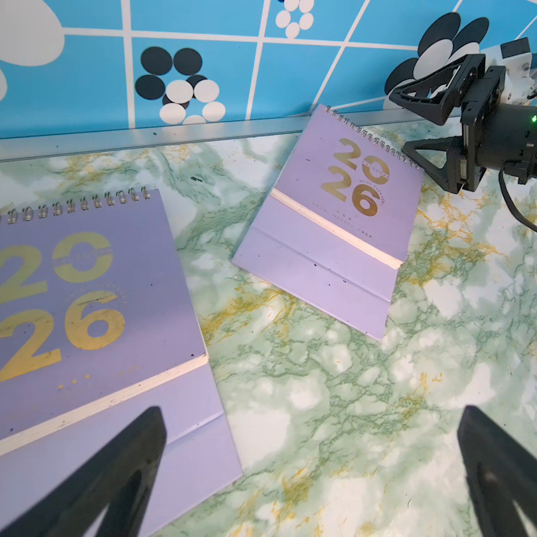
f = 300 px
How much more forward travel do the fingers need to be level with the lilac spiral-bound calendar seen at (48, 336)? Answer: 8.2cm.
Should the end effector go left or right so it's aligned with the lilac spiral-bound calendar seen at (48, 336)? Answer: Left.
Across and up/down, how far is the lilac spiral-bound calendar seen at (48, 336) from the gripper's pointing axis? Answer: 16.0cm left, 4.0cm down.
